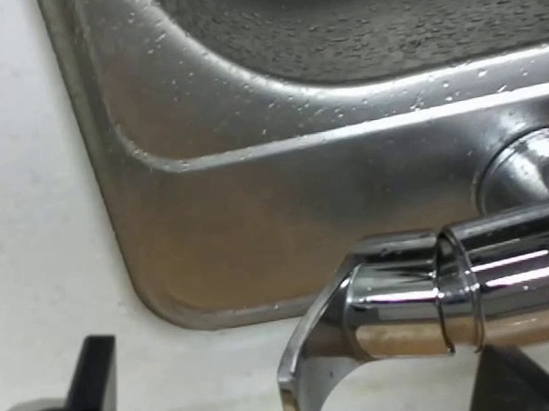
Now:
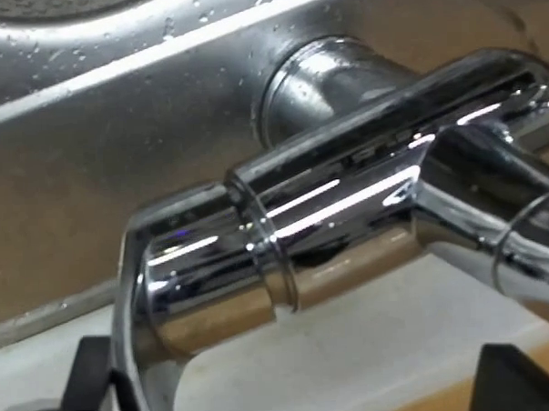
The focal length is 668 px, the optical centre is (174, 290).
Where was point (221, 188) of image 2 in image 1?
[434, 239]
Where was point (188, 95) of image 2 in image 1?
[421, 157]
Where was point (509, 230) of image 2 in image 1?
out of view
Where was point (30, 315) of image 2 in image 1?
[247, 309]
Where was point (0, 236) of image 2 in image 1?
[241, 242]
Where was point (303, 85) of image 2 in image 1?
[526, 165]
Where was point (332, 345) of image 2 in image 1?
hidden
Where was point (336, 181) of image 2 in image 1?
[544, 251]
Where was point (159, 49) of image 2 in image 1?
[405, 117]
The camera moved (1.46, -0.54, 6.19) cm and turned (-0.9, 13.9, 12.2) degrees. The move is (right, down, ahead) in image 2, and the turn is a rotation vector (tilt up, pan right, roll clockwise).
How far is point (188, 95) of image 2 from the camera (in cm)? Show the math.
Match in image 1: (421, 157)
Lens distortion: small
Corrected for the turn = (421, 157) rotated by (0.9, -13.9, -12.2) degrees = (218, 123)
Disparity in x = 218 - 188 = 30 px
Pixels from centre = 218 - 174 = 44 px
Depth = (focal length * move right - pixels from centre * move ahead) / disparity = (668 * 1.46 - 44 * 6.19) / 30 = (975.28 - 272.36) / 30 = 702.92 / 30 = 23.4 cm
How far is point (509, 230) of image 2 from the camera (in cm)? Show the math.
Match in image 1: out of view, so can't triangulate
Depth by eye ≈ 16.3 cm
